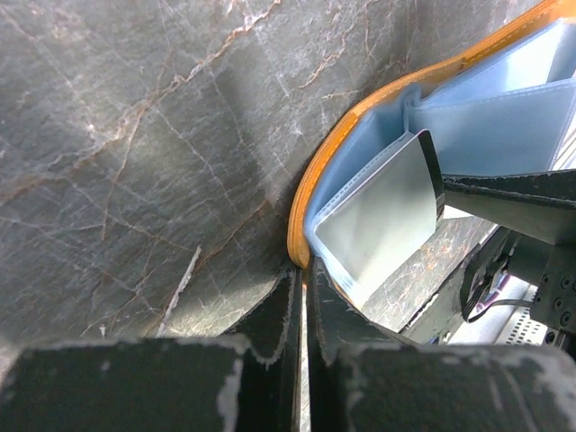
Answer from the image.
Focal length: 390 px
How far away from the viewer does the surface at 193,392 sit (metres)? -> 0.032
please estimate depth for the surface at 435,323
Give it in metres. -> 0.341
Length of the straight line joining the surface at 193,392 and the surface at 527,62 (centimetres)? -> 16.0
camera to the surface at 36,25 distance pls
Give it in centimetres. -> 7.0
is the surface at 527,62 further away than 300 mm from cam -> No
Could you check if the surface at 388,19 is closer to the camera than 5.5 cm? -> No
